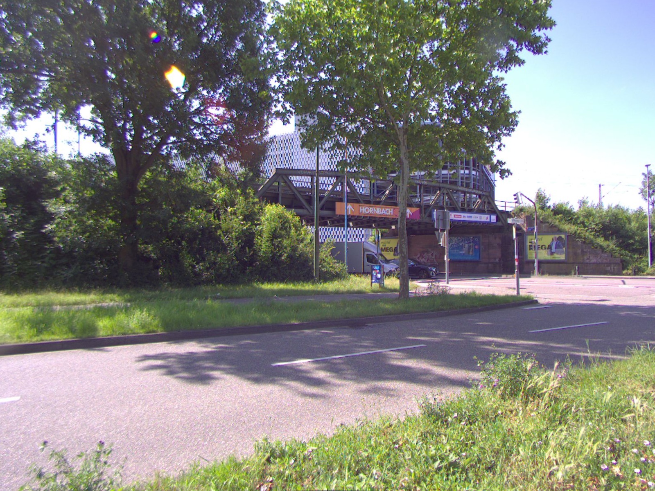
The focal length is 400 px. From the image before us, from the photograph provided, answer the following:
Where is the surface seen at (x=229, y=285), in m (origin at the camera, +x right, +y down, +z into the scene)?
(-4.53, 1.79, 18.72)

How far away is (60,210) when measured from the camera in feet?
52.8

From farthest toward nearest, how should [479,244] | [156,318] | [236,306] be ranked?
[479,244], [236,306], [156,318]

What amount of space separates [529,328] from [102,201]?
57.8 feet

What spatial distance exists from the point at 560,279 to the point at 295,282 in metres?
19.0

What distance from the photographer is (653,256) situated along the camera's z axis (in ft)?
128

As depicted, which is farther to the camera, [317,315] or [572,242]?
[572,242]

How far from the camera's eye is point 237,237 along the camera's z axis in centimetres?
2179

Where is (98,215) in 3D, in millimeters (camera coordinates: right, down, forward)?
(-10180, -1289, 18104)

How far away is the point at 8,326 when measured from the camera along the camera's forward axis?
24.8 feet

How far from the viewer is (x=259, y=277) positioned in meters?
21.6

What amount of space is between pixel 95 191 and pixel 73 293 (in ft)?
13.3

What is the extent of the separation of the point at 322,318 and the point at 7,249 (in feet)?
52.1

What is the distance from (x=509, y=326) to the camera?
902 centimetres

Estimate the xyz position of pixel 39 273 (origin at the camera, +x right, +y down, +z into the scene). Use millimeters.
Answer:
(-12308, 1171, 17404)

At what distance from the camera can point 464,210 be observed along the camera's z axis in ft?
134

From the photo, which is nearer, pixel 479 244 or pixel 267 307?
pixel 267 307

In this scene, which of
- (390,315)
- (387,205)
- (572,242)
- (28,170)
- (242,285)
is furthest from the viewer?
(572,242)

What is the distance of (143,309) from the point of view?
8.81 meters

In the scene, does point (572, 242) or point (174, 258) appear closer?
point (174, 258)

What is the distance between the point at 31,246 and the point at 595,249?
148ft

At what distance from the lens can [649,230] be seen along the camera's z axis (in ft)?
132

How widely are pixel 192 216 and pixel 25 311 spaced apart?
11.5m
